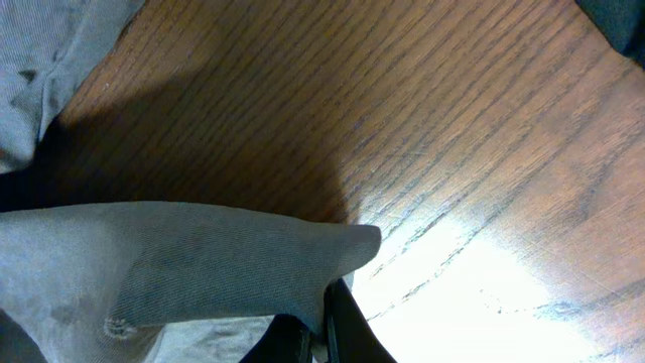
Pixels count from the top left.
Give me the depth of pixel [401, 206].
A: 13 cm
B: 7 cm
A
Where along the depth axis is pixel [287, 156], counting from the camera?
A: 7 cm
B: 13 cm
B
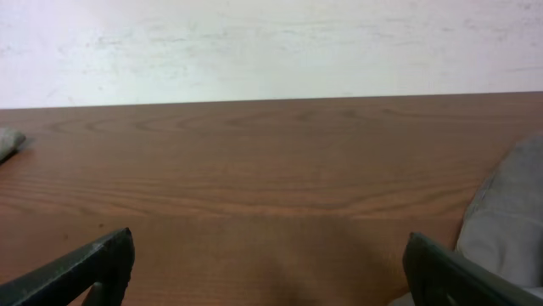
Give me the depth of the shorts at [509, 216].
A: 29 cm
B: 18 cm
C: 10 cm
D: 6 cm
A
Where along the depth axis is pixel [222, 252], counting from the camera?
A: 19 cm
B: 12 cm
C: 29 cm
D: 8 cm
C
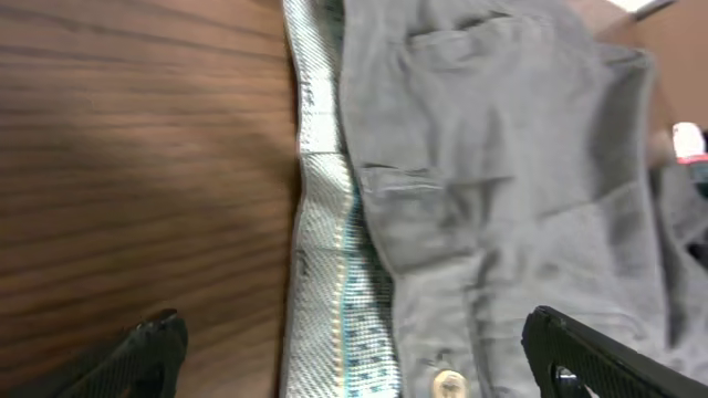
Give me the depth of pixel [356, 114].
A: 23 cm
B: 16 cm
B
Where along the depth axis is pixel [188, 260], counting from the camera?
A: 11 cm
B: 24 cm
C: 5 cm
A
